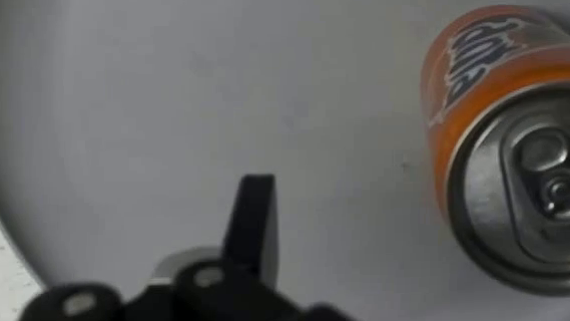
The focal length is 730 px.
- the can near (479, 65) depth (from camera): 7 inches
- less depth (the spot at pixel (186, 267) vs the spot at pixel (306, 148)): The spot at pixel (186, 267)
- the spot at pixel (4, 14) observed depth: 11 inches
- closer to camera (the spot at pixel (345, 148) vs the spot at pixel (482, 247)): The spot at pixel (482, 247)
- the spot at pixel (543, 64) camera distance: 7 inches
